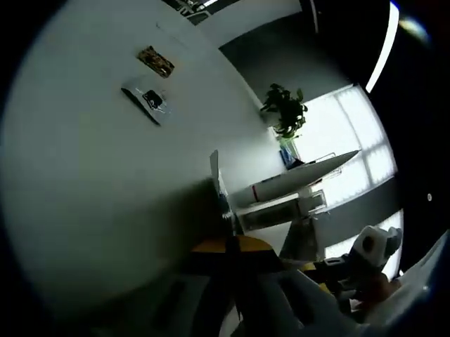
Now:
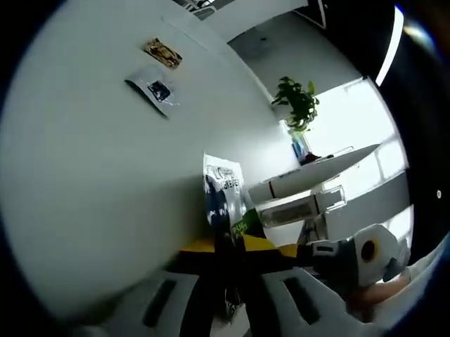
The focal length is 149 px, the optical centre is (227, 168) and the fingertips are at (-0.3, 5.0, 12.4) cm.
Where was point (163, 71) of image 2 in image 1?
[156, 80]
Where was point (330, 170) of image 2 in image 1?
[309, 174]
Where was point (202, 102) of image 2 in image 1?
[193, 110]
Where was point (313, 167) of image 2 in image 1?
[294, 172]
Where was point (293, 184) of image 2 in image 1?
[275, 188]
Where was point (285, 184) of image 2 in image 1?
[268, 189]
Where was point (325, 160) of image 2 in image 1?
[307, 165]
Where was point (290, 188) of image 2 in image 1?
[272, 192]
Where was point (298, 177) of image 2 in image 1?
[280, 182]
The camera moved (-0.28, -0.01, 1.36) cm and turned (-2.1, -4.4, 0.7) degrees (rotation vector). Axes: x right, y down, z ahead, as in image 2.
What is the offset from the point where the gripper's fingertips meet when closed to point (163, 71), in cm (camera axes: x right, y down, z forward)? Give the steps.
Match in image 1: (156, 80)
Lens distortion: too large to triangulate
Depth: about 14.4 cm
Right of the camera: about -8.0 cm
Down from the camera: about -12.1 cm
Offset = (right, down, depth) - fingertips = (-8.0, -12.1, 14.4) - (-0.3, 5.0, 12.4) = (-7.7, -17.1, 2.0) cm
Between the fingers? no
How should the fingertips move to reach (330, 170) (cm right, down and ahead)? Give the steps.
Match in image 1: (309, 174)
Lens distortion: too large to triangulate
Depth: about 14.3 cm
Right of the camera: about 11.8 cm
Down from the camera: about 0.2 cm
Offset = (right, down, depth) - fingertips = (11.8, 0.2, 14.3) - (-0.3, 5.0, 12.4) = (12.1, -4.8, 1.9) cm
Between the fingers? no
